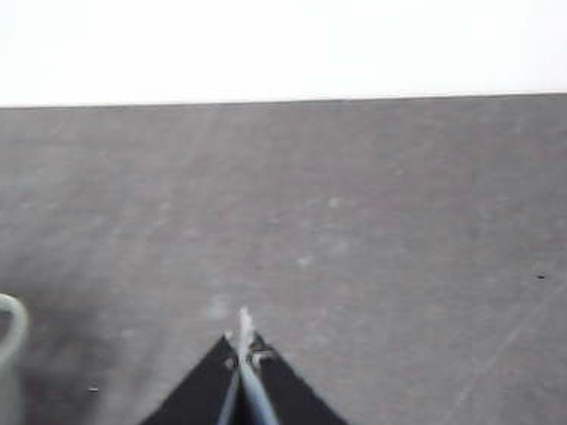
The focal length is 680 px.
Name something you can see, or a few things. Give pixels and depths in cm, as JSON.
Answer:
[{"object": "table", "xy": [427, 238], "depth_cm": 58.9}]

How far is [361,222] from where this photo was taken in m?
0.616

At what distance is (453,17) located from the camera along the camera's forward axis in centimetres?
71.9

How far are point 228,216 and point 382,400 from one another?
24.6 centimetres

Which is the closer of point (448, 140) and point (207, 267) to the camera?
point (207, 267)

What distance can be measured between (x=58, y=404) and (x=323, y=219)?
27.9cm

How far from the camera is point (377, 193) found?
64.5cm

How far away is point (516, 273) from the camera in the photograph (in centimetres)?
54.7

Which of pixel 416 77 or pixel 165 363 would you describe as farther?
pixel 416 77

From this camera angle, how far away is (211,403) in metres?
0.097

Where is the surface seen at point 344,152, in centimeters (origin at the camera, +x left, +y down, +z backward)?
(-6.3, -6.1, -70.3)

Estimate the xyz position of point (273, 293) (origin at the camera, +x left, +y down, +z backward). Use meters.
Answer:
(0.008, 0.066, -0.556)

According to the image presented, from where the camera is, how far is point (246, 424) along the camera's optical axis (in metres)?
0.111

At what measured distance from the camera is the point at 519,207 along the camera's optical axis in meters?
0.608

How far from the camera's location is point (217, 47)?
0.781 meters

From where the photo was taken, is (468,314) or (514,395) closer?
(514,395)

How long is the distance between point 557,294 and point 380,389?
160 mm

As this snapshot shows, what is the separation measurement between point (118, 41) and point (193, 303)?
1.266 ft
